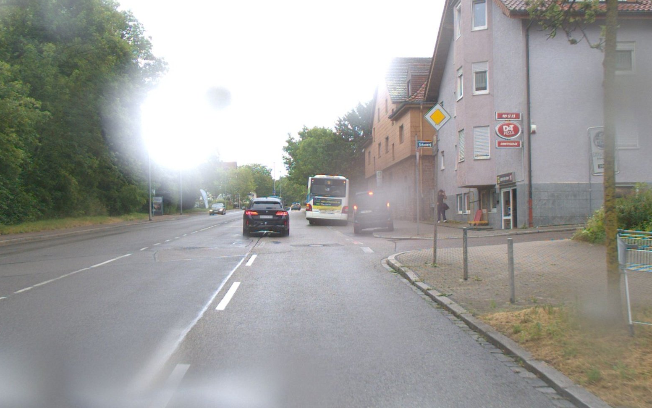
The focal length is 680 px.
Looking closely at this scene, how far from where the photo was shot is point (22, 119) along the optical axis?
3138 centimetres

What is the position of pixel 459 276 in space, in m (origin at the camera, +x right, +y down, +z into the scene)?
(2.43, 1.26, 12.46)

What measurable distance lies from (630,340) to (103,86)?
39.5m

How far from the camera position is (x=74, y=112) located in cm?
4087

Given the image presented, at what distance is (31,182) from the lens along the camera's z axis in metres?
39.8

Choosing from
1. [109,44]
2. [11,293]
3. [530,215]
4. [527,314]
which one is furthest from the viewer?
[109,44]

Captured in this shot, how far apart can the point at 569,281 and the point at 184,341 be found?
269 inches

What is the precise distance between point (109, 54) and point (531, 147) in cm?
2826

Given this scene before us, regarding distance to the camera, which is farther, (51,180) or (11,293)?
(51,180)

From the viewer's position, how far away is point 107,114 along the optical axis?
40.8 metres

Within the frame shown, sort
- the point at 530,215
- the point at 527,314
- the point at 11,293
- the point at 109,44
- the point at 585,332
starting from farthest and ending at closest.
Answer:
the point at 109,44, the point at 530,215, the point at 11,293, the point at 527,314, the point at 585,332

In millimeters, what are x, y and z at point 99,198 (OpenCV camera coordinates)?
(-20437, -491, 60480)

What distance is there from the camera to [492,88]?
99.4 feet

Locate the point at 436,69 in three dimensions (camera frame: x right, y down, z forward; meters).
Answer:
(6.35, -7.40, 39.21)

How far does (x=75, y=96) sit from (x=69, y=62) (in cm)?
379

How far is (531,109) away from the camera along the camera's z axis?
26562mm

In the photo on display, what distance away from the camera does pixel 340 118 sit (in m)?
65.6

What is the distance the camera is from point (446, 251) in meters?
17.1

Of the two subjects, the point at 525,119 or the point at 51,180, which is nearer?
the point at 525,119

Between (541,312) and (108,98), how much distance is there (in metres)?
39.6

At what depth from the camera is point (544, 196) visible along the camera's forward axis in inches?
1027

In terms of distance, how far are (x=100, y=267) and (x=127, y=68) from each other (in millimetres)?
38910

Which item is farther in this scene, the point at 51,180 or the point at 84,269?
the point at 51,180
